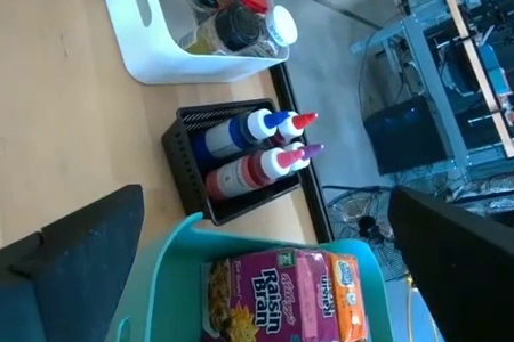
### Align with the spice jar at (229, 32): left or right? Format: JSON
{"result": "left"}

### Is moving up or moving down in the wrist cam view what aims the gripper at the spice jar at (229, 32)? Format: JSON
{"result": "up"}

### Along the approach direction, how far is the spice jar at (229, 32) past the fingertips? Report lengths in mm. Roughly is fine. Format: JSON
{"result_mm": 272}

